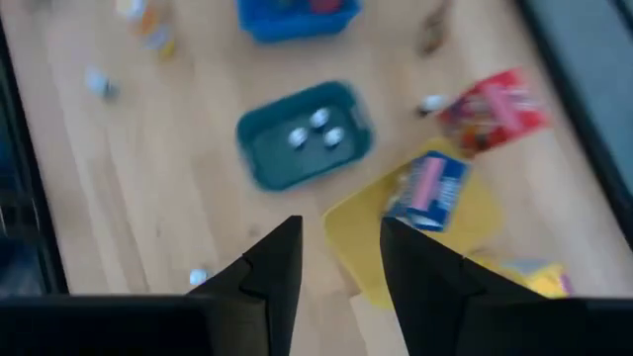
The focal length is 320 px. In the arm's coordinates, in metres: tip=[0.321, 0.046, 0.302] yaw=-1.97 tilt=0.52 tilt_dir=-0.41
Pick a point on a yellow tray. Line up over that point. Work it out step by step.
Yellow tray: at (352, 219)
Going straight down, the gripper lands at: (321, 230)
Gap right in the picture: about 0.041 m
Gap up in the picture: about 0.016 m
Picture right, in the arm's axes = (cos(yaw), sin(yaw)) = (cos(-1.97), sin(-1.97)) = (-0.389, -0.921)
Picture up, in the arm's axes = (-sin(yaw), cos(yaw)) = (0.921, -0.389)
Move = gap right * picture right + gap up * picture up = 0.041 * (-0.389, -0.921) + 0.016 * (0.921, -0.389) = (-0.001, -0.044) m
Target = tip + move = (0.321, 0.046) + (-0.001, -0.044) = (0.320, 0.002) m
Distance to move = sqrt((-0.001)^2 + (-0.044)^2) = 0.044 m
Lined up before moving (within 0.02 m)? 0.044 >= 0.02, so no
